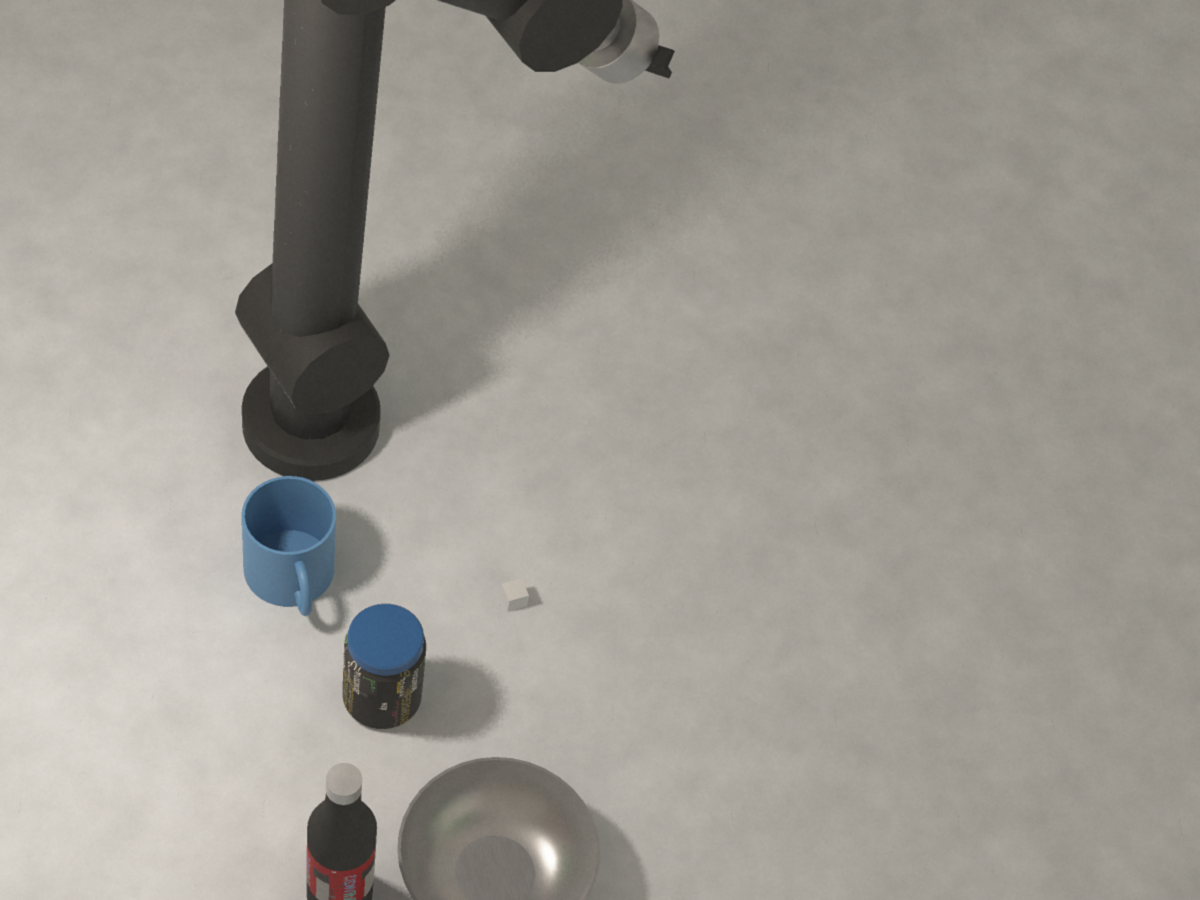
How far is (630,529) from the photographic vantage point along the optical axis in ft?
7.53

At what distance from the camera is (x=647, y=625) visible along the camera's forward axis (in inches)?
87.87

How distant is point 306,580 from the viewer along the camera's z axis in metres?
2.12

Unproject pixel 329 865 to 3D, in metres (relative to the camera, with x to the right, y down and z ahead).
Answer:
(-0.232, 0.356, 1.917)

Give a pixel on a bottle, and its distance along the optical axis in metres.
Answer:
[341, 840], 1.891 metres

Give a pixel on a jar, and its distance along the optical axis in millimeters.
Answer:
(383, 666), 2038 millimeters

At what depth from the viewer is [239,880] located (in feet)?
6.66

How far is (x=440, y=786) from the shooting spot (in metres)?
2.06

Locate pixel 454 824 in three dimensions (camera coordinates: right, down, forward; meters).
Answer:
(-0.135, 0.347, 2.074)

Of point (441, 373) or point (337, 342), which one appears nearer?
point (337, 342)

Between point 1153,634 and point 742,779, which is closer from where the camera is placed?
point 742,779

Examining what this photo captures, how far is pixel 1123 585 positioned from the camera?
2323 millimetres

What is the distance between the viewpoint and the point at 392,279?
2.45 metres

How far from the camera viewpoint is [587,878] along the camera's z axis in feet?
6.65

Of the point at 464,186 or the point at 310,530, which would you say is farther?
the point at 464,186

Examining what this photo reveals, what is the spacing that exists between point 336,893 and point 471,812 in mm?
171

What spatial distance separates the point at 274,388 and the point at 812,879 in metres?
0.71

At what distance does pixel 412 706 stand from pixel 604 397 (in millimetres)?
441

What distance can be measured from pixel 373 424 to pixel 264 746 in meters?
0.36
